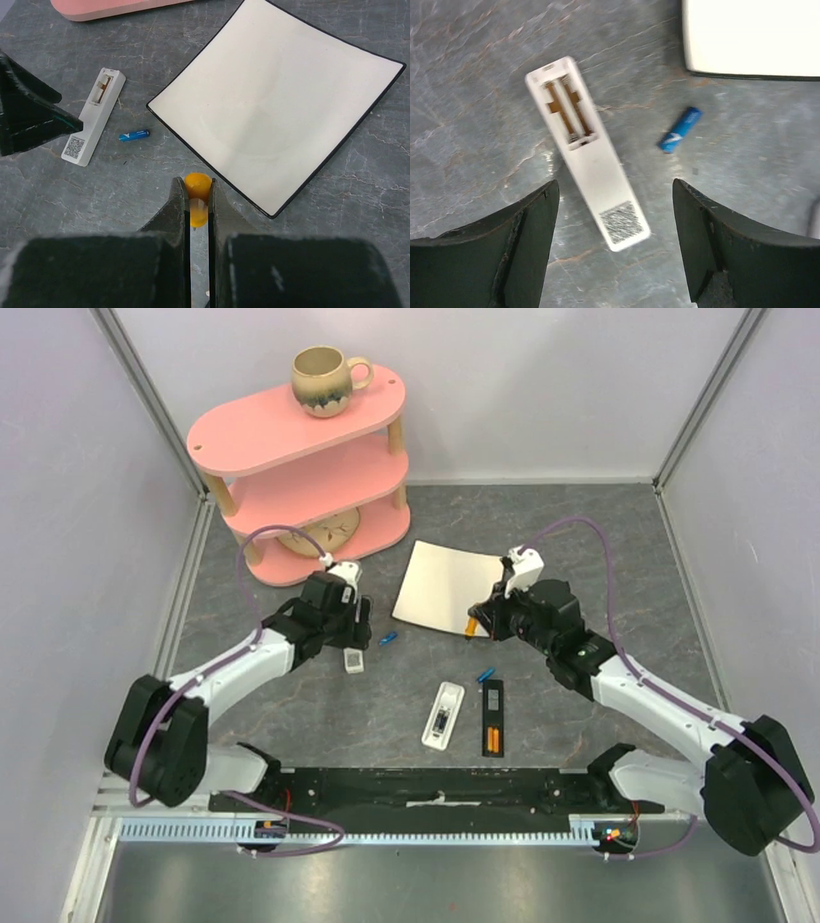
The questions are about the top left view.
1. I need to know if the orange-handled screwdriver @ <196, 190> is closer than 200 millimetres to the camera.
A: Yes
B: No
A
2. Give me the range from the camera to point <374, 214>.
A: 521 millimetres
B: 248 millimetres
B
3. I'm trying to tell which is farther from the camera, point <38, 142> or point <47, 158>.
A: point <38, 142>
B: point <47, 158>
B
4. From this vantage point, how far off is point <11, 118>?
A: 233 millimetres
B: 531 millimetres
C: 154 millimetres
D: 352 millimetres
A
5. How far back from the lens is point <352, 82>?
A: 80 millimetres
B: 278 millimetres
C: 149 millimetres
B
6. Point <206, 265> — depth?
A: 483 millimetres
B: 278 millimetres
B
